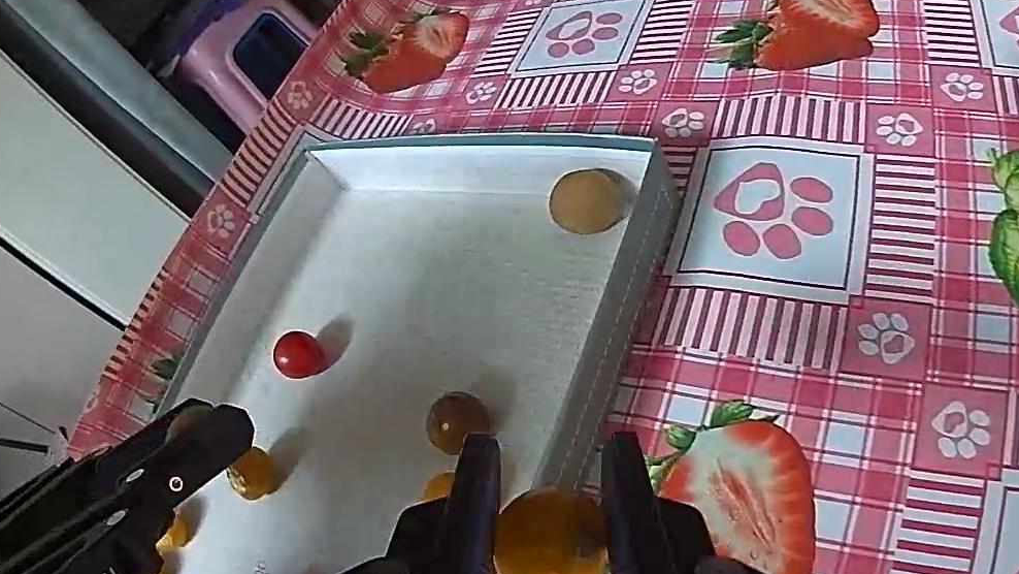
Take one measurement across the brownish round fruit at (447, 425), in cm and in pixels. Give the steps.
Actual size ~ 2.3 cm
Edge pixels: (429, 439), (480, 402)
Size in the image = sqrt((480 - 429)**2 + (439 - 402)**2) = 63 px
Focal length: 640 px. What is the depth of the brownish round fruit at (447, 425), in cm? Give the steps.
Distance = focal length * actual size / size in the image = 640 * 2.3 / 63 = 23.4 cm
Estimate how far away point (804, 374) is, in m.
0.193
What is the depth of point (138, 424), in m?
0.292
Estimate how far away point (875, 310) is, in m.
0.192
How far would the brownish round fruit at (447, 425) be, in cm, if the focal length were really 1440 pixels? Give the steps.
Distance = focal length * actual size / size in the image = 1440 * 2.3 / 63 = 52.6 cm
